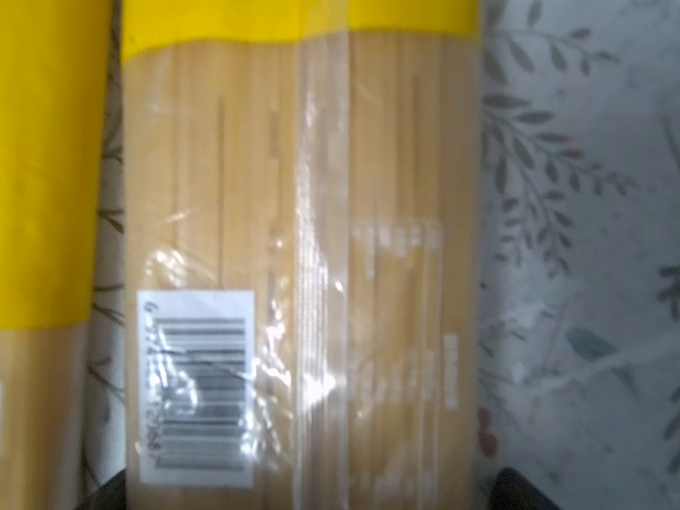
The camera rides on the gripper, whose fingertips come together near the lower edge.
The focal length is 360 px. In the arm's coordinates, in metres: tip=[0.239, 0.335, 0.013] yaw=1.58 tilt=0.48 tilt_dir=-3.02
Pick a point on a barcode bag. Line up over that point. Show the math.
Barcode bag: pixel (297, 197)
Going straight down, the gripper lands at: (317, 489)
Gap right in the image ≈ -0.002 m
Gap up in the image ≈ 0.066 m
Image right, in the arm's axes = (cos(yaw), sin(yaw)) = (cos(1.58), sin(1.58)) = (-0.009, 1.000)
Image up, in the arm's axes = (-sin(yaw), cos(yaw)) = (-1.000, -0.009)
Move = gap right × image right + gap up × image up = -0.002 × (-0.009, 1.000) + 0.066 × (-1.000, -0.009) = (-0.066, -0.003) m
Goal = tip + move = (0.239, 0.335) + (-0.066, -0.003) = (0.173, 0.332) m
Distance to move = √((-0.066)² + (-0.003)²) = 0.066 m
Already lined up (within 0.02 m)? 0.066 ≥ 0.02, so no
